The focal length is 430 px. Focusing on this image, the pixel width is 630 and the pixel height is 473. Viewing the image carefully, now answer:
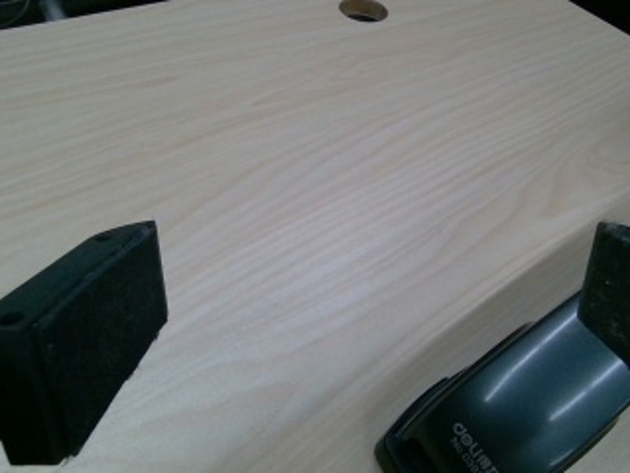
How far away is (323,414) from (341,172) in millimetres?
155

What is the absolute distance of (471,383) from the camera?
0.154 m

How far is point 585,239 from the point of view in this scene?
26.8 centimetres

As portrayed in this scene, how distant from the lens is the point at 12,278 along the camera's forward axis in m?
0.224

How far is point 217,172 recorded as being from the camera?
10.93 inches

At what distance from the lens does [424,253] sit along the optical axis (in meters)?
0.252

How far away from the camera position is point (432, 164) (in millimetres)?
298

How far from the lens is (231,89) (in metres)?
0.330

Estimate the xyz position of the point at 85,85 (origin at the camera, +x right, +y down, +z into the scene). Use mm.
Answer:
(-166, -109, 319)

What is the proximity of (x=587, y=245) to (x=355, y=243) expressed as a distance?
153mm

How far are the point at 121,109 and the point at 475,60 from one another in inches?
12.02

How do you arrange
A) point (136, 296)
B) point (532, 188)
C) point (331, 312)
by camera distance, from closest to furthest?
point (136, 296), point (331, 312), point (532, 188)

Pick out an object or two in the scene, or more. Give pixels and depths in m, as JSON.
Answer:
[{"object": "stapler", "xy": [516, 405], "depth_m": 0.148}]

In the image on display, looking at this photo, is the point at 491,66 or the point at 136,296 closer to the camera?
the point at 136,296

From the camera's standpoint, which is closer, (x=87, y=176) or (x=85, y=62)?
(x=87, y=176)

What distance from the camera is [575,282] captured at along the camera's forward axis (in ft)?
0.809

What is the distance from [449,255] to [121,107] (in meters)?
0.246

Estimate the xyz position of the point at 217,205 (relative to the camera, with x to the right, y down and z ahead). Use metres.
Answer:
(-0.058, -0.018, 0.262)
